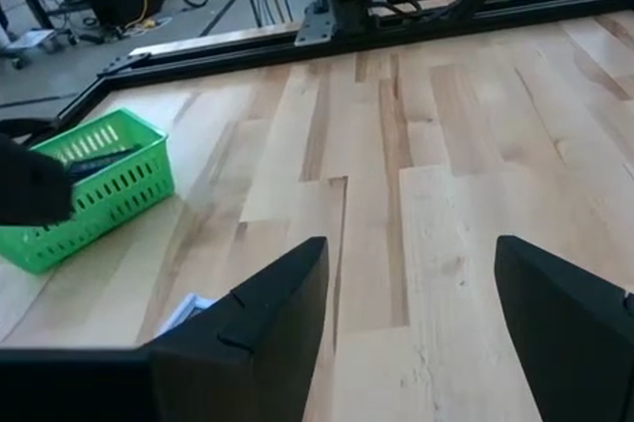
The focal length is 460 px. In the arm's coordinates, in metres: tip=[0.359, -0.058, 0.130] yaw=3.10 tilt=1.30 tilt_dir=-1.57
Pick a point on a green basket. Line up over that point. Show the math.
Green basket: pixel (113, 196)
Going straight down, the gripper lands: below the picture
Gap right in the picture ~ -0.243 m
Gap up in the picture ~ 0.210 m
Picture right, in the arm's axes = (cos(yaw), sin(yaw)) = (cos(3.10), sin(3.10)) = (-0.999, 0.042)
Picture up, in the arm's axes = (-sin(yaw), cos(yaw)) = (-0.042, -0.999)
Move = gap right * picture right + gap up * picture up = -0.243 * (-0.999, 0.042) + 0.210 * (-0.042, -0.999) = (0.234, -0.220) m
New position = tip + move = (0.359, -0.058) + (0.234, -0.220) = (0.593, -0.278) m
Distance to move = sqrt(0.234**2 + (-0.220)**2) = 0.321 m
Already lined up (within 0.02 m)? 0.321 >= 0.02, so no
